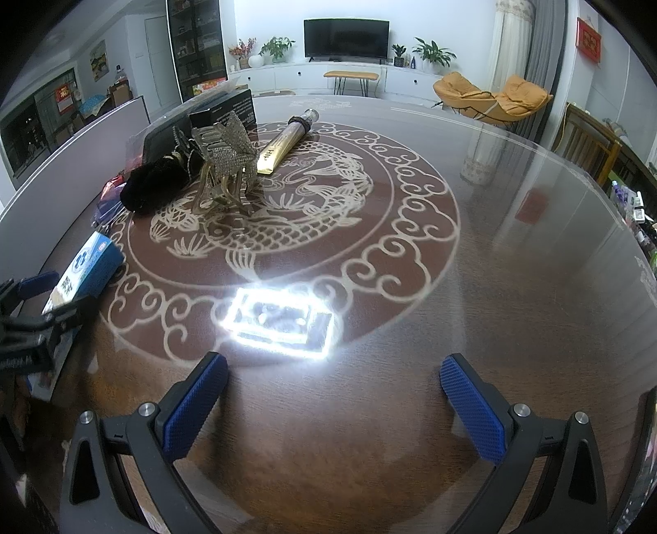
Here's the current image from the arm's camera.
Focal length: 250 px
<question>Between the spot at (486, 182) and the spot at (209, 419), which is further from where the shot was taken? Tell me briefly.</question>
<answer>The spot at (486, 182).</answer>
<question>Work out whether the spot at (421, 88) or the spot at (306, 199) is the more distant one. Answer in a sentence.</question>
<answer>That would be the spot at (421, 88).</answer>
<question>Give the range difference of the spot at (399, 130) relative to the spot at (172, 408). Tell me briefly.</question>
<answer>By about 202 millimeters.</answer>
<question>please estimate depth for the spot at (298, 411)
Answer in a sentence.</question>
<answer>It's roughly 94 millimeters from the lens.</answer>
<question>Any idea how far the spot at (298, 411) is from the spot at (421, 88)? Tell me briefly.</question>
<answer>Approximately 2522 millimeters.</answer>
